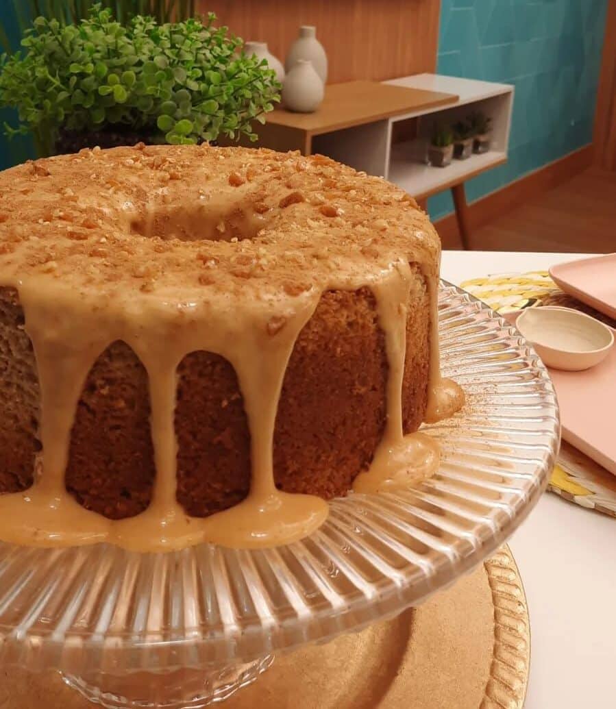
Does the tiny plant pot on shelf seen at <440, 146> have a width larger than 0.06 meters? Answer in JSON. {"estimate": true}
Does the shelf leg have a width larger than 0.02 meters? Answer in JSON. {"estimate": true}
Work out how long the tiny plant pot on shelf seen at <440, 146> is. Answer in metres. Answer in JSON. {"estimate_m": 0.14}
